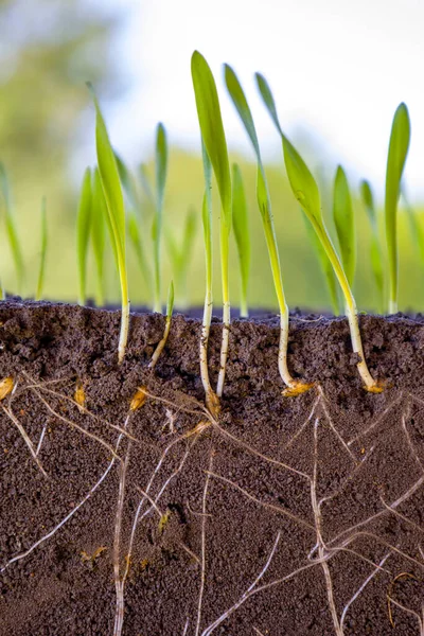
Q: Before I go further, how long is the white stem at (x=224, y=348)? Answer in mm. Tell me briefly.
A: 27 millimetres.
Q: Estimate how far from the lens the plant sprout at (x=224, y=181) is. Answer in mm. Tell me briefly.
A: Its depth is about 225 millimetres.
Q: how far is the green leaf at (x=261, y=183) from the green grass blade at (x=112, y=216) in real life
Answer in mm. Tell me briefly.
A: 44 millimetres or so.
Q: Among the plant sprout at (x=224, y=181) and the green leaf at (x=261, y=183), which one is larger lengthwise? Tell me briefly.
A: The plant sprout is physically larger.
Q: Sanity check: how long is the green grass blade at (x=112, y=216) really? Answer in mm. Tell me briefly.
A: Looks like 79 millimetres.
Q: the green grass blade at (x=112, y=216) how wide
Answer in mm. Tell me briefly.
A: 5 millimetres wide.
